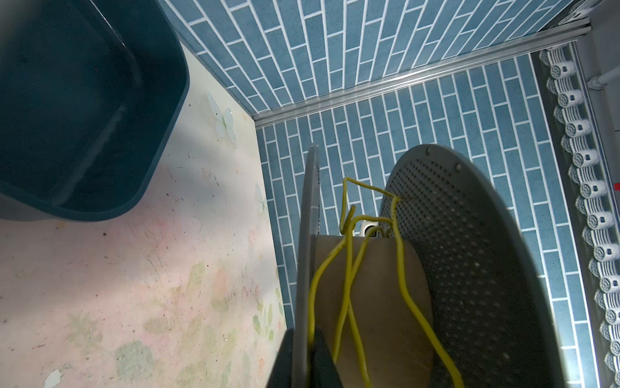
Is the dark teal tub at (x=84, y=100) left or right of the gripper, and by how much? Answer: 8.0in left
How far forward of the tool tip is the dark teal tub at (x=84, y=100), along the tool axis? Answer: 6.7in
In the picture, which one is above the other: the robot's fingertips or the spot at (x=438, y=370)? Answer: the robot's fingertips
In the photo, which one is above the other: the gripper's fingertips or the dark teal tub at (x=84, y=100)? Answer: the dark teal tub at (x=84, y=100)
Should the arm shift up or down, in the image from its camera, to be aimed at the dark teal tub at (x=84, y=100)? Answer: up
